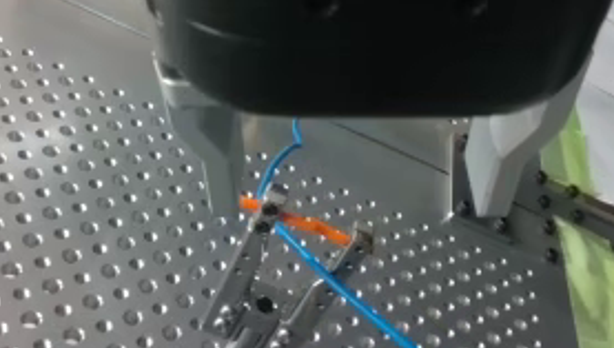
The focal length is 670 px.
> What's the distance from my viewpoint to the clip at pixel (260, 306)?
I'd estimate 20.8 cm.
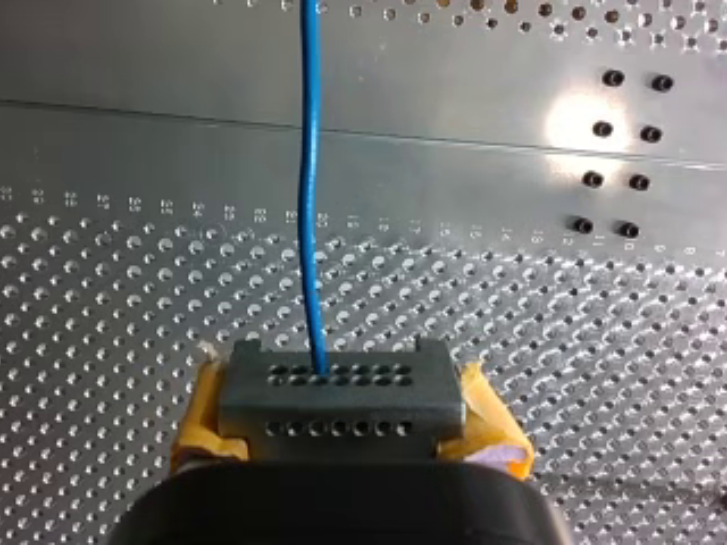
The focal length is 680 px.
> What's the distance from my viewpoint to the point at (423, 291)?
I'd estimate 45.7 cm.
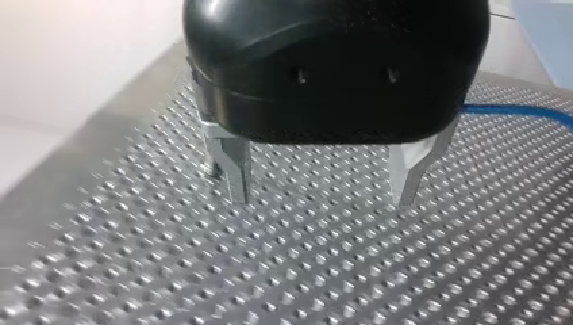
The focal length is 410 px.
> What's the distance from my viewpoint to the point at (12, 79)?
I'd estimate 44.3 cm.
